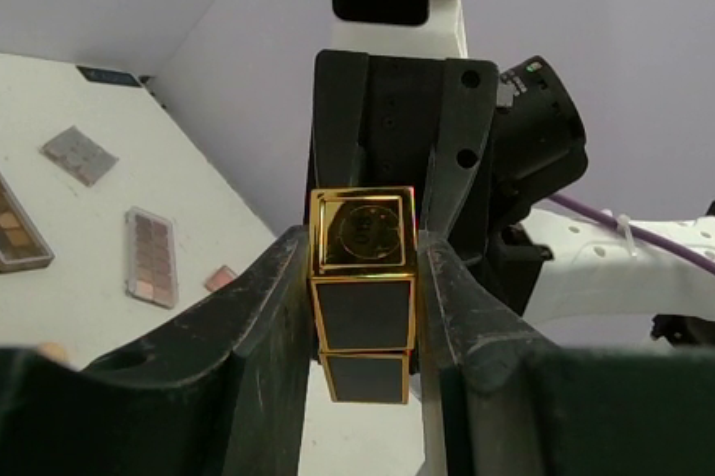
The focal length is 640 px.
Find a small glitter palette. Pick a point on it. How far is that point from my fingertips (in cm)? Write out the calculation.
Where the fingertips would meet: pixel (366, 244), depth ≈ 14.9 cm
Small glitter palette: pixel (150, 235), depth ≈ 70.8 cm
Ahead = object depth - fingertip depth = 70.8 - 14.9 = 55.9 cm
Right of the fingertips ≈ -26.0 cm
Down from the fingertips ≈ 5.3 cm
Total distance = √(ahead² + right² + down²) = √(55.9² + (-26.0)² + 5.3²) = 61.9 cm
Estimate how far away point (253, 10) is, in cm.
99.1
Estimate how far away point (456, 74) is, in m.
0.24
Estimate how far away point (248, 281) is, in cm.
10.8
